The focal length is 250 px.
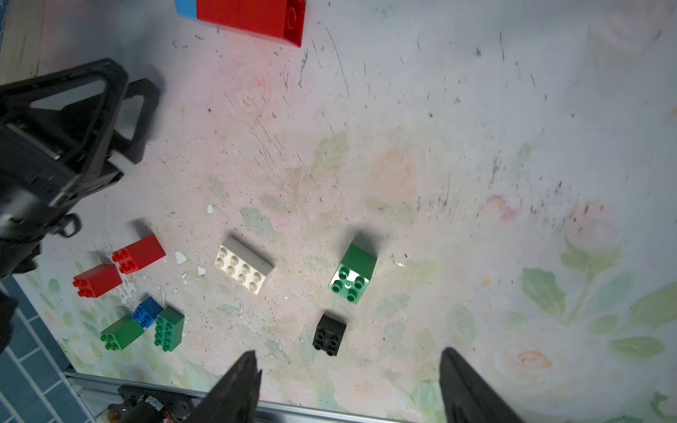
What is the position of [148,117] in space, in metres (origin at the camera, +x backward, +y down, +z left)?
(-0.287, -0.097, 0.210)

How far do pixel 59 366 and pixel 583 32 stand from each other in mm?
1018

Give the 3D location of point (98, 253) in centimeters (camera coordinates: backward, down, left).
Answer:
(-41.7, 6.4, 38.8)

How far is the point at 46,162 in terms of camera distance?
0.597 feet

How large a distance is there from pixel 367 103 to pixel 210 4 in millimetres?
142

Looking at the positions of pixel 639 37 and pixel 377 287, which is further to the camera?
pixel 377 287

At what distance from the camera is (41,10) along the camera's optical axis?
11.58 inches

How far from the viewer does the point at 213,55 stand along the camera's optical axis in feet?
0.817

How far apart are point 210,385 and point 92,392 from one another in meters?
0.395

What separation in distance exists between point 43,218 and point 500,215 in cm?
36.3

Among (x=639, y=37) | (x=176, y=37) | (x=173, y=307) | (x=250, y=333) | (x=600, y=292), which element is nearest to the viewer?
(x=639, y=37)

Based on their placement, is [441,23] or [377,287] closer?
[441,23]

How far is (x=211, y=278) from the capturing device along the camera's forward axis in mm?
352

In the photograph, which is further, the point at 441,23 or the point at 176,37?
the point at 176,37

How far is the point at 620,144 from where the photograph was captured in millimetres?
176

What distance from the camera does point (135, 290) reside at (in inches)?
16.43

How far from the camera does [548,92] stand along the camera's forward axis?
18.0 cm

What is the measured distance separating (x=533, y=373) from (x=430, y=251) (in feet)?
0.523

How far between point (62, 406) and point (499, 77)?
1.009 metres

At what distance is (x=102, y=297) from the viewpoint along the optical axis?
45.4 centimetres

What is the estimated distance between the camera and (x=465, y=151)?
20.7 cm

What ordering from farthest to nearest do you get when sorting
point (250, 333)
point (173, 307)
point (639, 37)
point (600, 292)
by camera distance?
point (173, 307)
point (250, 333)
point (600, 292)
point (639, 37)

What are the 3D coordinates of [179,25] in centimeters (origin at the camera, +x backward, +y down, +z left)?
(-25.0, -16.8, 15.3)
